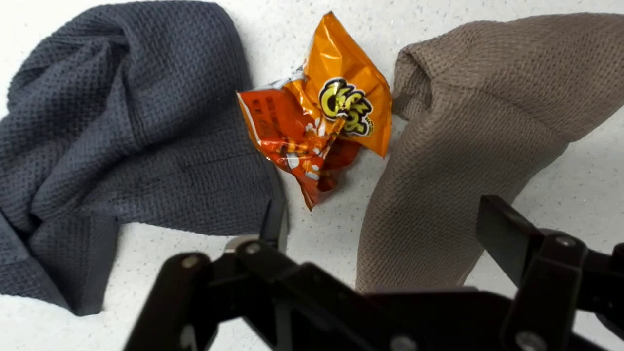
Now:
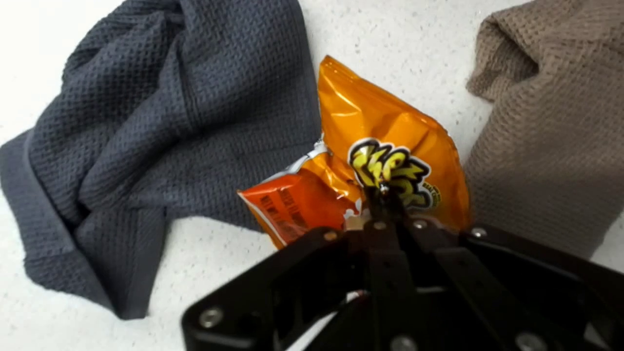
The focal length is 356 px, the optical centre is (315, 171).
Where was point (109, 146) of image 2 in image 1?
[60, 164]
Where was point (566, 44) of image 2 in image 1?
[451, 90]
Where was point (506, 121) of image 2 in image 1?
[410, 146]
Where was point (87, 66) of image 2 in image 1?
[34, 86]
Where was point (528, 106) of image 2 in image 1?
[424, 136]
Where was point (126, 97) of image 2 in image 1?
[73, 116]
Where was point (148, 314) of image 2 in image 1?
[103, 309]
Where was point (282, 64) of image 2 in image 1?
[222, 88]
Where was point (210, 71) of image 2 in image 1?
[156, 96]
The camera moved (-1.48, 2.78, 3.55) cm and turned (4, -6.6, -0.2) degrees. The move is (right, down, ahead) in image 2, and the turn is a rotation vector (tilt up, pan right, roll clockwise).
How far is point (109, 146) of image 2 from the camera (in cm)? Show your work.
In image 1: (60, 164)
Lens distortion: small
Corrected for the turn = (60, 164) rotated by (-4, 6.6, 0.2) degrees = (117, 188)
Parallax in y = 188 - 146 = 42 px
Pixels from centre = 188 - 171 = 17 px
Depth = (focal length × move down - pixels from centre × move ahead) / parallax = (356 × 2.78 - 17 × 3.55) / 42 = (989.68 - 60.35) / 42 = 929.33 / 42 = 22.1 cm
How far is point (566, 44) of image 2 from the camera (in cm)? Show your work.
In image 1: (451, 90)
Lens distortion: small
Corrected for the turn = (451, 90) rotated by (-4, 6.6, 0.2) degrees = (498, 113)
Parallax in y = 113 - 44 = 69 px
Pixels from centre = 113 - 171 = -58 px
Depth = (focal length × move down - pixels from centre × move ahead) / parallax = (356 × 2.78 - (-58) × 3.55) / 69 = (989.68 - (-205.9)) / 69 = 1195.58 / 69 = 17.3 cm
